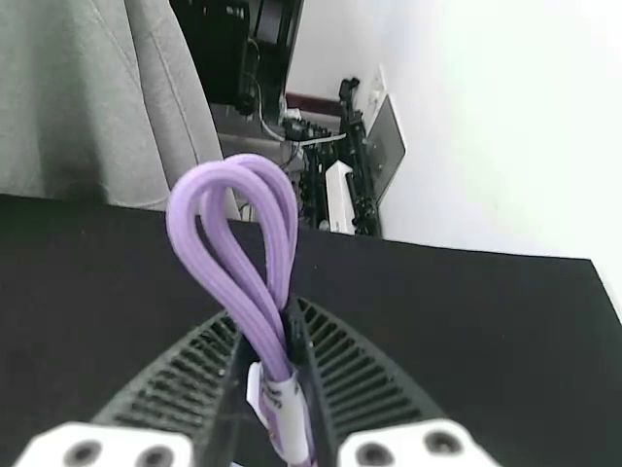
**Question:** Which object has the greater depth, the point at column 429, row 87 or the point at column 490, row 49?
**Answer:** The point at column 429, row 87.

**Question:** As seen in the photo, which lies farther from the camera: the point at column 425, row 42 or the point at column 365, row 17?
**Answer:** The point at column 365, row 17.

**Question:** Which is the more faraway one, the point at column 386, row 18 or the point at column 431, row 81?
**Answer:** The point at column 386, row 18.

